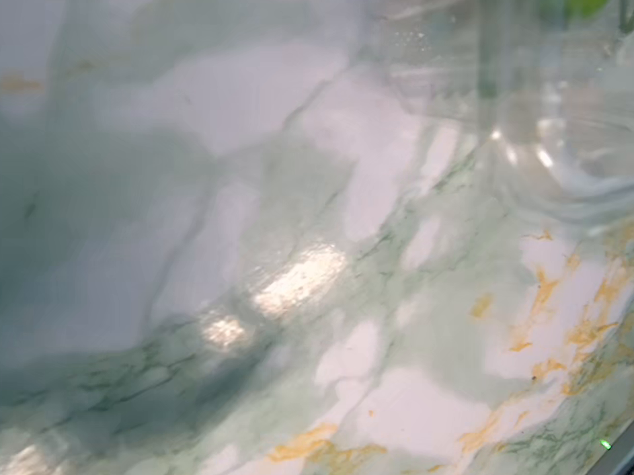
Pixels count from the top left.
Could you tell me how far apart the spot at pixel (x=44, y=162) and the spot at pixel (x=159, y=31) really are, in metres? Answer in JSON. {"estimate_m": 0.030}
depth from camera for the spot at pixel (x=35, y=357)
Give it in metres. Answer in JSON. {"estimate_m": 0.088}
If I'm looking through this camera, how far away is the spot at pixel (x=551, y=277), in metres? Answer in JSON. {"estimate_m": 0.159}
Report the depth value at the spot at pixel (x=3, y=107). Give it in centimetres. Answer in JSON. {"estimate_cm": 7.9}
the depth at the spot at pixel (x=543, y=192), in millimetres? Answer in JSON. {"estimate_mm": 147}
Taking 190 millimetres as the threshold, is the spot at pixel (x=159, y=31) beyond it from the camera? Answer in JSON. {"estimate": false}
